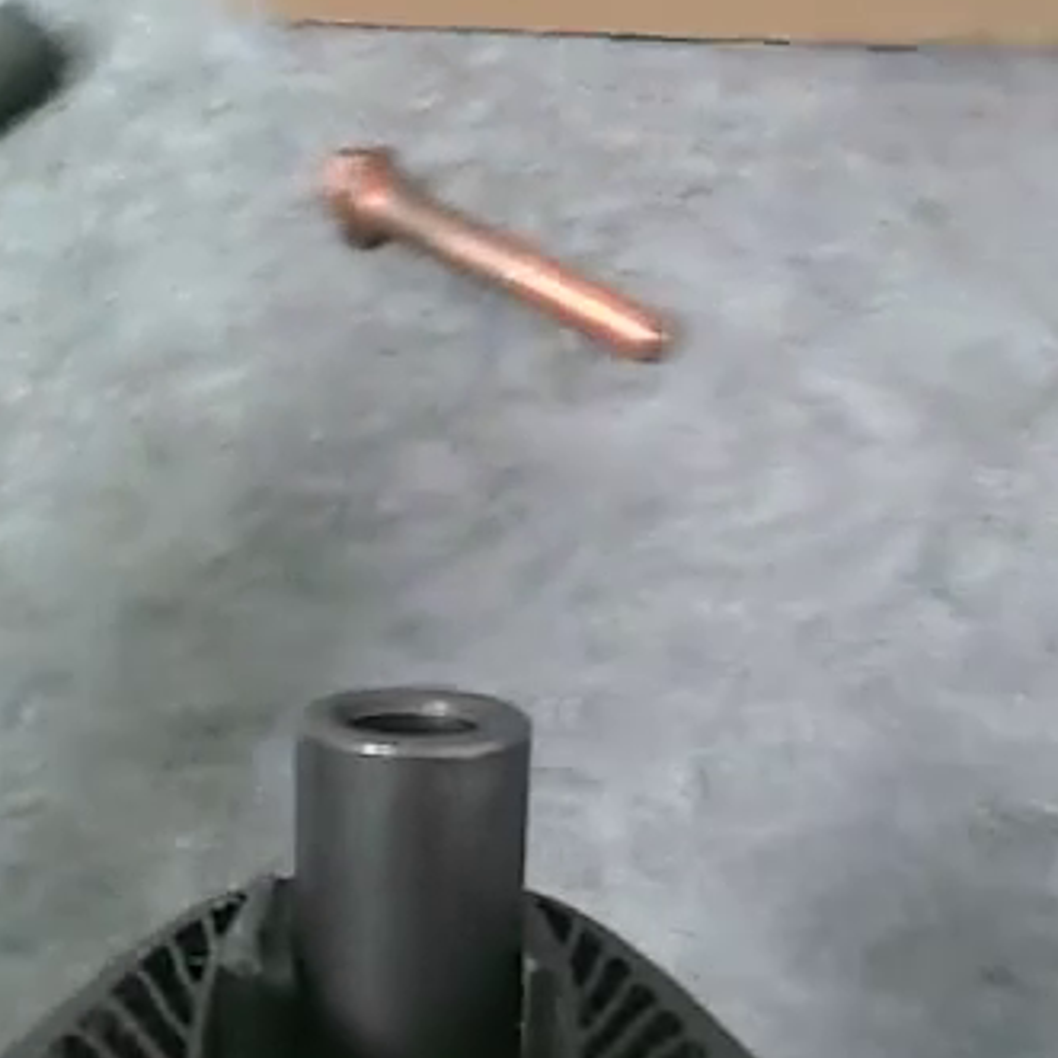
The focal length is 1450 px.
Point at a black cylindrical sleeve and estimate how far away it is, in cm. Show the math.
Pixel: (410, 883)
Edges: (290, 926), (521, 933)
Apparent size = √((521 - 290)² + (933 - 926)²) = 231 px
Physical size ≈ 2.0 cm
Depth = focal length × physical size / apparent size = 1450 × 2.0 / 231 = 12.6 cm
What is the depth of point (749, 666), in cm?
23.7
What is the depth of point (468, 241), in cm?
27.4
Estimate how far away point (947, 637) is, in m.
0.233
